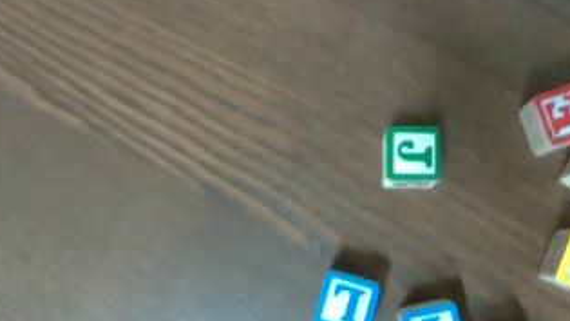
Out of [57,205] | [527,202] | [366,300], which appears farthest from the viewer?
[57,205]

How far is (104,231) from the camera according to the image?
0.362m

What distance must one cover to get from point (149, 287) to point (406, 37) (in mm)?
218

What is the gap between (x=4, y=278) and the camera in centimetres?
36.3

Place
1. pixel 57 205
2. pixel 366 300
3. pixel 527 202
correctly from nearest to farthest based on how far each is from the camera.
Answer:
pixel 366 300 < pixel 527 202 < pixel 57 205

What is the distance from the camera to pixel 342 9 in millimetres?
372

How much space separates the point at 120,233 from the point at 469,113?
0.223m

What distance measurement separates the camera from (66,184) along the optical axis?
0.370m

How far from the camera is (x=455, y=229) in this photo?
1.117ft

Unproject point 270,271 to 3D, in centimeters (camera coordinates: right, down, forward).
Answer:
(-0.8, 6.6, 34.8)

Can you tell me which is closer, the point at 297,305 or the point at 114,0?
the point at 297,305

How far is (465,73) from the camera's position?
357 mm

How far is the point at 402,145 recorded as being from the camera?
0.322 m

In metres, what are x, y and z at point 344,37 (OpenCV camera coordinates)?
(0.038, -0.076, 0.369)

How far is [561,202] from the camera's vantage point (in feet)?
1.105

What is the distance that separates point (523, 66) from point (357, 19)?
10.7 cm

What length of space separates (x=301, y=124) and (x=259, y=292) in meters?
0.104

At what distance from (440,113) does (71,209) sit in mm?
232

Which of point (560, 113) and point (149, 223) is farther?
point (149, 223)

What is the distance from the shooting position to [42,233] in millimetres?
366

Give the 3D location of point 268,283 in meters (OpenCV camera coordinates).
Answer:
(-0.009, 0.073, 0.346)

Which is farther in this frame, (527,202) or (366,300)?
(527,202)

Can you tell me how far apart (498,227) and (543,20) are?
0.432 feet
